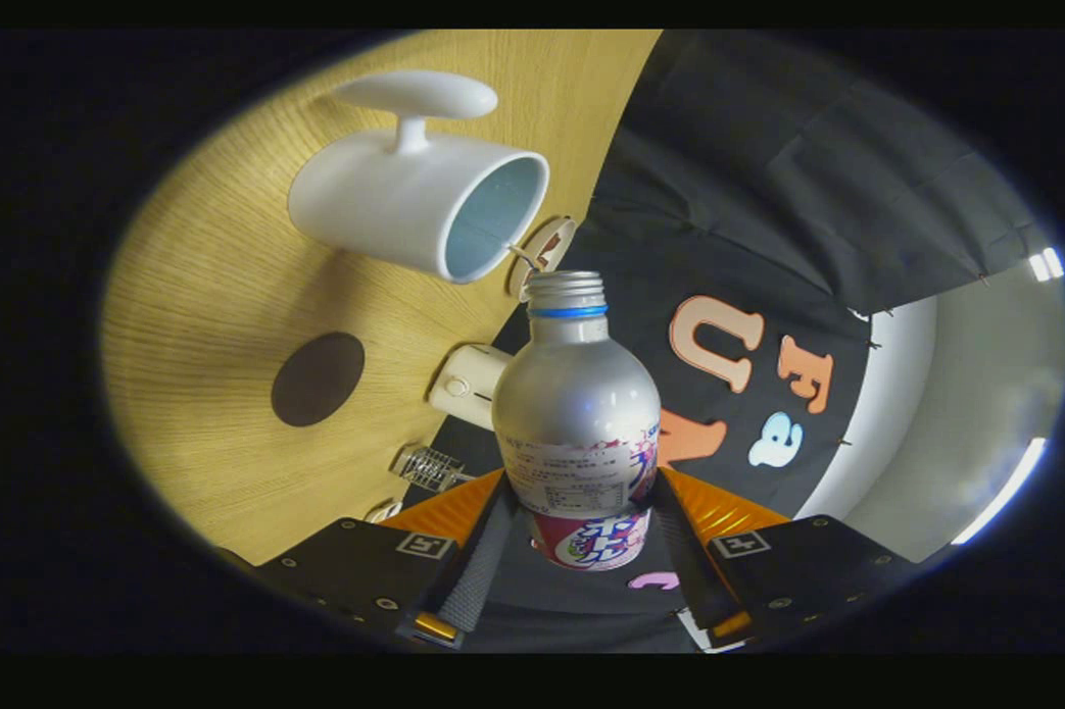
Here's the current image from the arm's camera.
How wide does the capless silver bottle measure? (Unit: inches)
The estimated width of the capless silver bottle is 2.3 inches.
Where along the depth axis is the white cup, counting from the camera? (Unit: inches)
The distance from the camera to the white cup is 3.4 inches.
